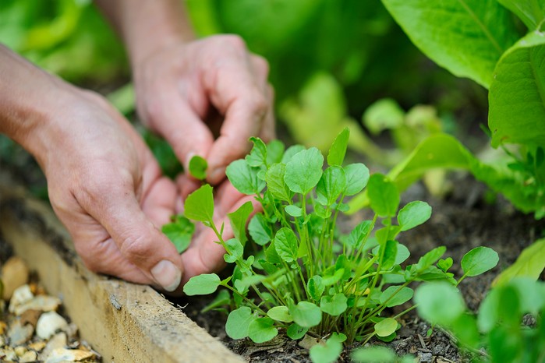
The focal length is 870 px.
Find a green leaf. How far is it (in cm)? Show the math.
Pixel: (439, 303)
Edge pixels: (415, 293), (463, 312)
Span in pixels = √((463 − 415)² + (312 − 293)²) = 52 px
Actual span ≈ 2.3 cm
Distance from the camera = focal length × actual span / span in pixels = 870 × 2.3 / 52 = 38.5 cm
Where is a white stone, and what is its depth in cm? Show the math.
Pixel: (50, 325)
Edge pixels: (36, 330), (65, 320)
Span in pixels = √((65 − 36)² + (330 − 320)²) = 31 px
Actual span ≈ 2.0 cm
Distance from the camera = focal length × actual span / span in pixels = 870 × 2.0 / 31 = 56.1 cm
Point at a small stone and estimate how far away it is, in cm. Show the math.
Pixel: (38, 304)
Edge pixels: (13, 308), (60, 301)
Span in pixels = √((60 − 13)² + (308 − 301)²) = 48 px
Actual span ≈ 3.2 cm
Distance from the camera = focal length × actual span / span in pixels = 870 × 3.2 / 48 = 58.0 cm
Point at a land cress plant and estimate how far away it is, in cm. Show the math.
Pixel: (313, 248)
Edge pixels: (179, 216), (486, 269)
Span in pixels = √((486 − 179)² + (269 − 216)²) = 312 px
Actual span ≈ 16.9 cm
Distance from the camera = focal length × actual span / span in pixels = 870 × 16.9 / 312 = 47.1 cm
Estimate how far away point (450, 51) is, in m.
0.57
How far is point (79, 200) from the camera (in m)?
0.51
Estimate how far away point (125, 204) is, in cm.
51.0
